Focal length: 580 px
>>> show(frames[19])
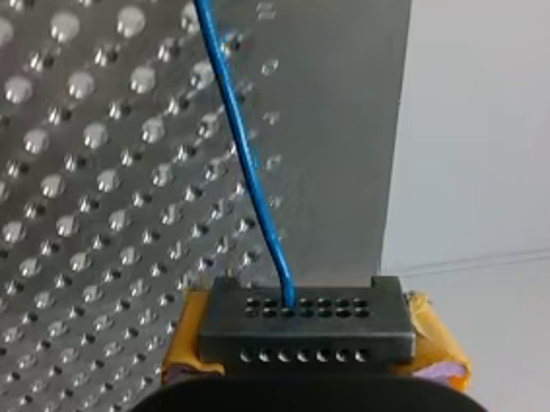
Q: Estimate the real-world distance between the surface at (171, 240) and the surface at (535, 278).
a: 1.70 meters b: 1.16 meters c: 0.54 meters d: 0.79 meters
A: b
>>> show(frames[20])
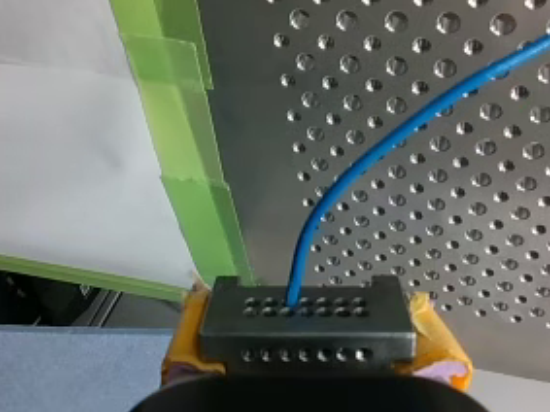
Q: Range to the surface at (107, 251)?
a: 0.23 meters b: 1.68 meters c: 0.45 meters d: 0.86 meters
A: c
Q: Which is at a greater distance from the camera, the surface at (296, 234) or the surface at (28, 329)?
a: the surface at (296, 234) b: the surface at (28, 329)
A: b
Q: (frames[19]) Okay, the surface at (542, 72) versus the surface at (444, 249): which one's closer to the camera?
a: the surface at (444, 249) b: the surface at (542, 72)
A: b
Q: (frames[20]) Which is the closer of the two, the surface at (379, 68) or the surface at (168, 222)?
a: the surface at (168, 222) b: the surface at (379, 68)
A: b
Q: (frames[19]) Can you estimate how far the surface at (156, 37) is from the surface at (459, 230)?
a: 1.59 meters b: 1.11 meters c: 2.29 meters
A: b
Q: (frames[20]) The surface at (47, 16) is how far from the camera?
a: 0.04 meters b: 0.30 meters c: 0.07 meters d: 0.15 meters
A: b
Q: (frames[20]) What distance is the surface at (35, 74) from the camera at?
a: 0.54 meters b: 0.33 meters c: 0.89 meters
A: b
